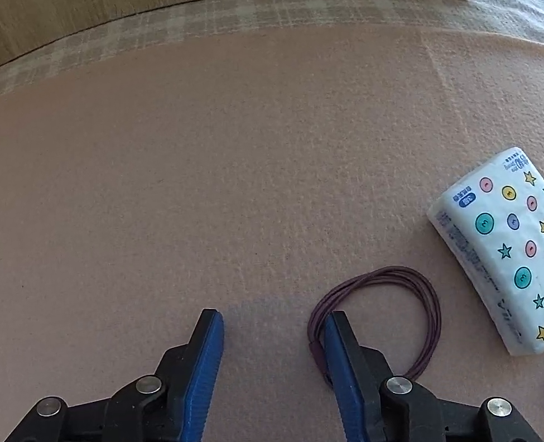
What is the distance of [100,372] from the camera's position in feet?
0.398

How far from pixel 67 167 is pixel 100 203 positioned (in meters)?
0.036

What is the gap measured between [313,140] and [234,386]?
0.110 meters

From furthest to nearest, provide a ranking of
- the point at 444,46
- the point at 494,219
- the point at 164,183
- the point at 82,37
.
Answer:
the point at 82,37 → the point at 444,46 → the point at 164,183 → the point at 494,219

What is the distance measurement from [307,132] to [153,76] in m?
0.097

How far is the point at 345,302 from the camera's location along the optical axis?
0.128m

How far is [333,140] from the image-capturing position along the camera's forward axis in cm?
15.4

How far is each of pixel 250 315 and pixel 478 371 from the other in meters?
0.098

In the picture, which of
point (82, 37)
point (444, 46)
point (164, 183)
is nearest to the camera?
point (164, 183)

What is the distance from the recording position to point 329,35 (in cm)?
18.2

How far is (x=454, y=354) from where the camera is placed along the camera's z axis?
116 mm

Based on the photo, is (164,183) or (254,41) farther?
(254,41)

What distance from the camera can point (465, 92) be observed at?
0.163 m

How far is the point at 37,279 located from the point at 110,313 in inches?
1.90

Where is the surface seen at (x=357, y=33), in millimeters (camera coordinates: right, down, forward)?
(52, -114, 182)

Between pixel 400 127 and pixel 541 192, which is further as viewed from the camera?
pixel 400 127

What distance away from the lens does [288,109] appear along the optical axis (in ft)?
0.532

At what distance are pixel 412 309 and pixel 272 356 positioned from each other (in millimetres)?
57

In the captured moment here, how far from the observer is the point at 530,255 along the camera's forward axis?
10.1 centimetres

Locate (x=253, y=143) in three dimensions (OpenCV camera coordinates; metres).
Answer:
(-0.008, -0.036, 0.156)

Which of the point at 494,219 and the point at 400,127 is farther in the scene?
the point at 400,127

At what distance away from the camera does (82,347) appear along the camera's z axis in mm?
125

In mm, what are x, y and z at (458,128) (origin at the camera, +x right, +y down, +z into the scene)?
(96, -48, 154)
